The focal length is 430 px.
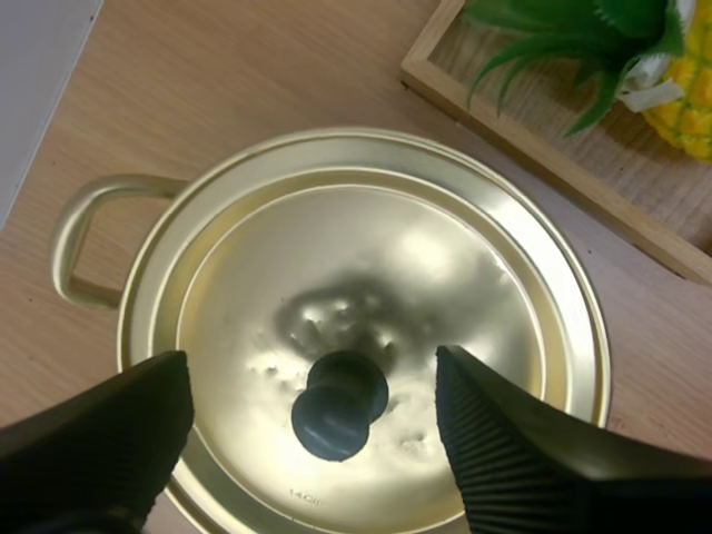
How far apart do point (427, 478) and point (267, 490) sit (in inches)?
2.42

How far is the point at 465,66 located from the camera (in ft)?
0.613

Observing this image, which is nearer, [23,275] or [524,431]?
[524,431]

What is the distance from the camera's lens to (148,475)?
9.5cm

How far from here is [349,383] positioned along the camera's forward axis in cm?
13.0

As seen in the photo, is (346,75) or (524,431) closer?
(524,431)

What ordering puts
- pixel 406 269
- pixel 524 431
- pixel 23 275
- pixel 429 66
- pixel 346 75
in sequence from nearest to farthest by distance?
pixel 524 431
pixel 406 269
pixel 429 66
pixel 346 75
pixel 23 275

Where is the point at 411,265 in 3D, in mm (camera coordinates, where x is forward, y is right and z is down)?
(140, 15, 0)

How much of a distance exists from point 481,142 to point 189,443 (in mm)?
174

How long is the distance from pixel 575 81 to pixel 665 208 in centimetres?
6.7

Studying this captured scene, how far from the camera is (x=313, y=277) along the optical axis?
0.145 meters

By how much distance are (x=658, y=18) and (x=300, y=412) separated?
0.523 feet

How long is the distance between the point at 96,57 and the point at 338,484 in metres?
0.230

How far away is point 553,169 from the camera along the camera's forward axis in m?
0.174

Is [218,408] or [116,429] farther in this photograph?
[218,408]

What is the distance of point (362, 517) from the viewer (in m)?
0.159

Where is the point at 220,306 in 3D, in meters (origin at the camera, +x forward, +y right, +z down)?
(0.153, -0.050, 0.014)

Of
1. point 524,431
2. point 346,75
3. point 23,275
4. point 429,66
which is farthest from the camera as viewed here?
point 23,275

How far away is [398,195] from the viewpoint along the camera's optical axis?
138mm

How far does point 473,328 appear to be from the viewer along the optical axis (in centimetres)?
14.0

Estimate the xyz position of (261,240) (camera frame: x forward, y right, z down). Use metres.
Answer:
(0.147, -0.034, -0.008)

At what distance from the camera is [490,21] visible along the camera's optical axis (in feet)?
0.517

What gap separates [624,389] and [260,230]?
186 millimetres
